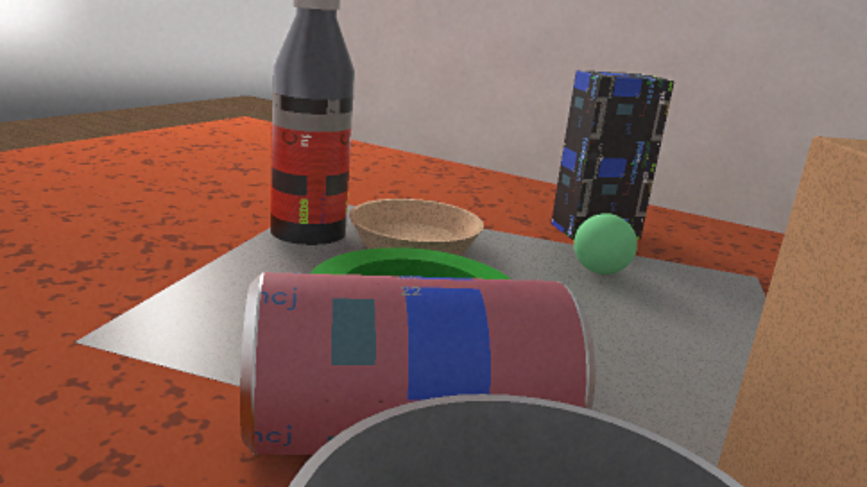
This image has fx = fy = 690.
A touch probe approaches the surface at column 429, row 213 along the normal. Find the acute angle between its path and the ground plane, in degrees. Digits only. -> 31
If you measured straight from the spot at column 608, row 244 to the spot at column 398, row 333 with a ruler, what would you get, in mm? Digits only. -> 243
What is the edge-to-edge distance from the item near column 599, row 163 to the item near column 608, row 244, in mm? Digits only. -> 43
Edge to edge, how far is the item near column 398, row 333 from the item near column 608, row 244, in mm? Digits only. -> 155
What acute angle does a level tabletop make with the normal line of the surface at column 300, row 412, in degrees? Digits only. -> 0
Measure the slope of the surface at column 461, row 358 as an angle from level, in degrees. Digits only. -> 57
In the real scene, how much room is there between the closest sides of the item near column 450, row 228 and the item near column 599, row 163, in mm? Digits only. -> 78
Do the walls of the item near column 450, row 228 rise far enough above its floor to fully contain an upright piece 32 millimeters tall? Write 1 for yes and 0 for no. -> 0
